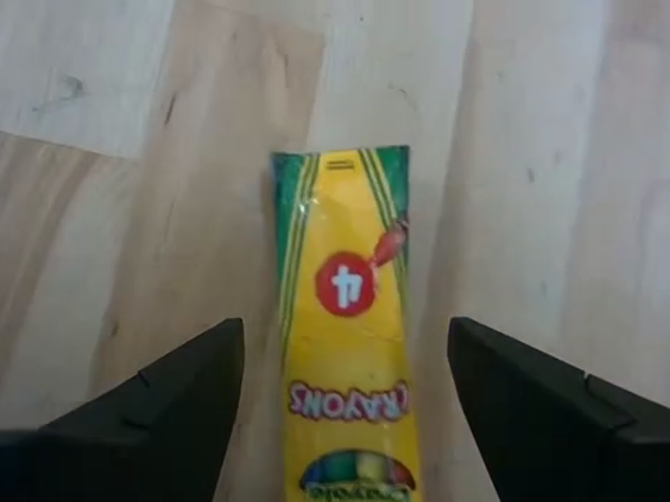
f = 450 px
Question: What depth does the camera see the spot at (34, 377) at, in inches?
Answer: Roughly 4.3 inches

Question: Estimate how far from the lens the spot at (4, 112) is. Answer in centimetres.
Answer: Roughly 11.0 centimetres

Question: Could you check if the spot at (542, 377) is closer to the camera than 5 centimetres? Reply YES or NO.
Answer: NO

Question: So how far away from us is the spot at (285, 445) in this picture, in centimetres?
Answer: Roughly 11.1 centimetres

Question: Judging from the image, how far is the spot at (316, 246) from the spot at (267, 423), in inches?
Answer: Roughly 2.1 inches

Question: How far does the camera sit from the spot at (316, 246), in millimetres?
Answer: Roughly 107 millimetres

